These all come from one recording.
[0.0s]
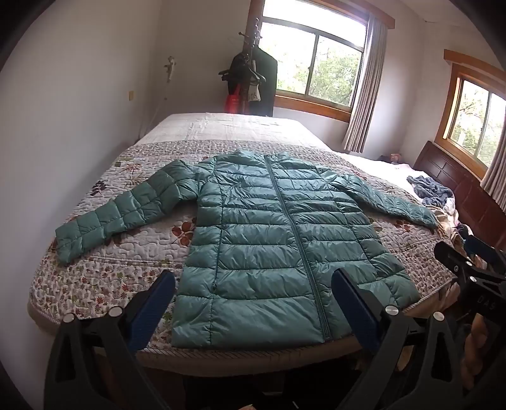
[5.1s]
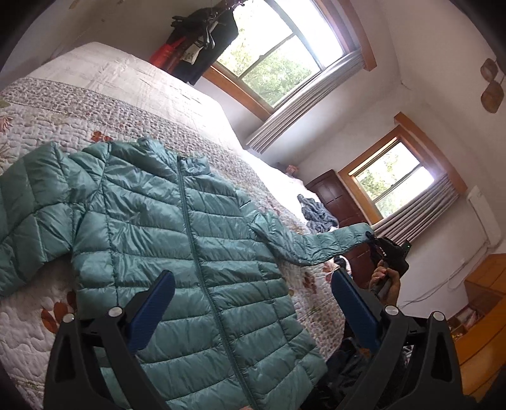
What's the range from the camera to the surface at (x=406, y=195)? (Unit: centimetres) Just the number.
214.8

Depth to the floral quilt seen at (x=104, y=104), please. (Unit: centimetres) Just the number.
34.0

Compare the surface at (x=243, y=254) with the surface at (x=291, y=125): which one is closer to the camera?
surface at (x=243, y=254)

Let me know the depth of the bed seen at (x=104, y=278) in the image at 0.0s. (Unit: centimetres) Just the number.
26.2

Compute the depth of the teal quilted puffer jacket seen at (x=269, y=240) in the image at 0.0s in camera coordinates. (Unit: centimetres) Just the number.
36.2

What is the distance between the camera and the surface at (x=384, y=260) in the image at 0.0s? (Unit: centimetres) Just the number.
33.9

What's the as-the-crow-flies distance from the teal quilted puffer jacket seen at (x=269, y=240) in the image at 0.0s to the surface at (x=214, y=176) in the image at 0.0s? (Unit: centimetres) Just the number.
24.9

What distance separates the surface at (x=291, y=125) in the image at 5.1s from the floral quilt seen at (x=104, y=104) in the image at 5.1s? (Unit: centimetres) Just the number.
232.3

